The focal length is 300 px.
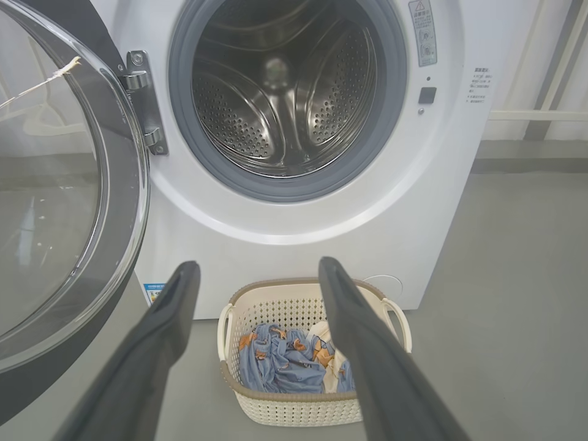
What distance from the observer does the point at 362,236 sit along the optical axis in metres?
0.534

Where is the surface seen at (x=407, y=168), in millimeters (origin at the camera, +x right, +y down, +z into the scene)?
(175, -81, 486)

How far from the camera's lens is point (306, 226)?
0.529 metres

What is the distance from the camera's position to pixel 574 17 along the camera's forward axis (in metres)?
1.118

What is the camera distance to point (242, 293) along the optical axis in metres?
0.537

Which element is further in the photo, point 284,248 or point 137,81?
point 284,248

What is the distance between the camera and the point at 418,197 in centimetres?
50.0

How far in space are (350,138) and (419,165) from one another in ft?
0.373

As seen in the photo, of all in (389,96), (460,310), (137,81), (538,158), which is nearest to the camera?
(137,81)

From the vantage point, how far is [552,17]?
112.8 centimetres

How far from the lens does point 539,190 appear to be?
47.67 inches

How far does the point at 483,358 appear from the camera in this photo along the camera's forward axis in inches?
23.19

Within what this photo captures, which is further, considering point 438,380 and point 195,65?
point 438,380

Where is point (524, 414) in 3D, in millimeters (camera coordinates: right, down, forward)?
(368, 310, 503)

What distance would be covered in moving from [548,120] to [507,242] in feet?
2.667

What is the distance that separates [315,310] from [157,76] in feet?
1.562

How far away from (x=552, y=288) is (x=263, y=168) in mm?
752

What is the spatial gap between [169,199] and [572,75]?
164.2cm

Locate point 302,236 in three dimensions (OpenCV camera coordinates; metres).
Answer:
(0.014, 0.028, 0.534)

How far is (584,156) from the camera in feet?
4.390

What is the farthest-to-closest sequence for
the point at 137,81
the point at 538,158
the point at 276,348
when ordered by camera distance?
the point at 538,158, the point at 276,348, the point at 137,81

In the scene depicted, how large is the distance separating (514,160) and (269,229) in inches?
51.14

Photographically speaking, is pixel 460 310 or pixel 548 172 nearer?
pixel 460 310
